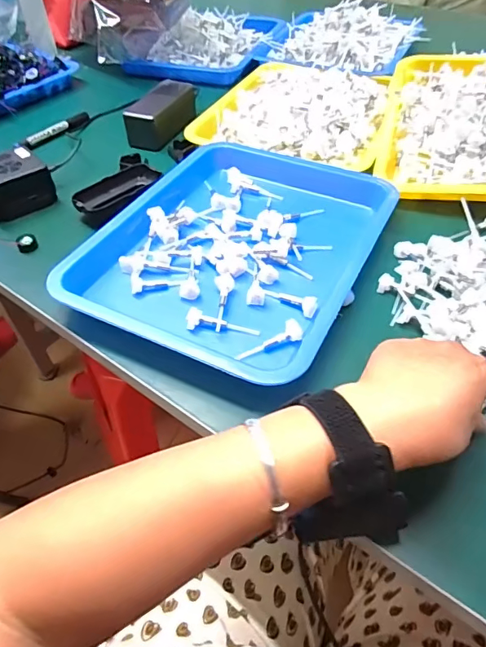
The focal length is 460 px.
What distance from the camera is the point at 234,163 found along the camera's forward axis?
58.8cm

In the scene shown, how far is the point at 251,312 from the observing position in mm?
435

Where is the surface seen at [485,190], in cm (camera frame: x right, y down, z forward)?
(27.1, -14.9, 50.9)

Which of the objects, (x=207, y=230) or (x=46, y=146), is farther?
(x=46, y=146)

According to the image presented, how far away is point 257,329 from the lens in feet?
1.378

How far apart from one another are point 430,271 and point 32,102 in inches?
28.99

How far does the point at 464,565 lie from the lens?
0.953 feet

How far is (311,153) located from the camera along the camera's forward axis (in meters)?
0.605

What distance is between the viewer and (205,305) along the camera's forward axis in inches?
17.25

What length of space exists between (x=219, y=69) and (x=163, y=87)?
182 millimetres

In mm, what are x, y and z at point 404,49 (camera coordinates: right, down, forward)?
(298, -505, 841)

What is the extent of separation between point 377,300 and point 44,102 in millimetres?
723

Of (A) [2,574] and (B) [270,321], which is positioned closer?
(A) [2,574]

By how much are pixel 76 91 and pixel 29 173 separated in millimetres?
416

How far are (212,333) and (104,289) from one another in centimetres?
12.5

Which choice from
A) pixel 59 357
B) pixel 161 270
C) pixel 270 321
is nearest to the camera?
pixel 270 321

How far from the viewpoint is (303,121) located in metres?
0.620

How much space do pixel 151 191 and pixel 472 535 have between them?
0.455 m

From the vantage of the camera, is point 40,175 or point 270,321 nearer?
point 270,321

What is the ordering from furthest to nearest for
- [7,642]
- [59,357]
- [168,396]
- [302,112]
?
[59,357] → [302,112] → [168,396] → [7,642]

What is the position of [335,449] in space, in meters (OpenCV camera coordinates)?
(0.048, 0.066, 0.239)

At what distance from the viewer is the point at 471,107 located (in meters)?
0.564

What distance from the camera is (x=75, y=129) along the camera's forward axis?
0.720 meters
